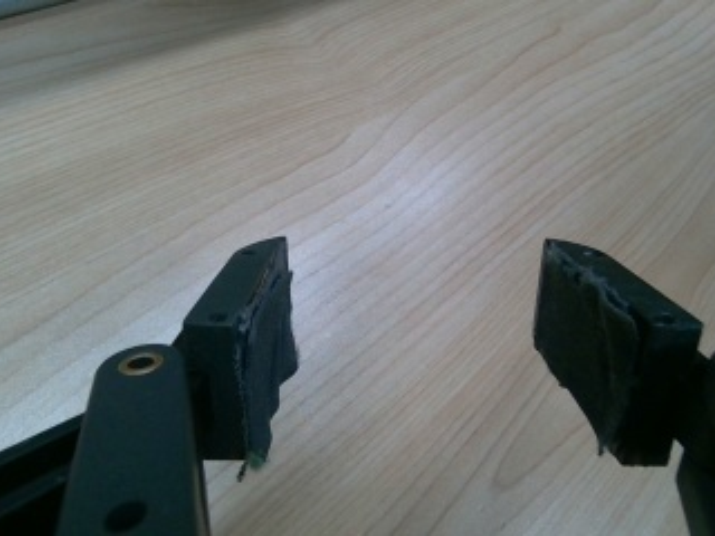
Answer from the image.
Length of the straight line joining point [23, 429] and the tabletop seen at [430, 135]?
[a] 174mm [b] 367mm [c] 253mm [d] 533mm
Answer: a
How far back from the lens is the tabletop seen at [430, 135]?
[a] 326mm [b] 207mm [c] 132mm [d] 513mm
Answer: b
What is the direct line distance between point [615, 56] and point [139, 403]?
[a] 300mm [b] 547mm
Answer: a
Not the pixel distance, the real one: how far is point [617, 356] from point [258, 164]?
[a] 142mm [b] 75mm [c] 39mm
Answer: a
Nearer to camera: point [675, 119], or point [139, 403]?
[a] point [675, 119] [b] point [139, 403]
Answer: b
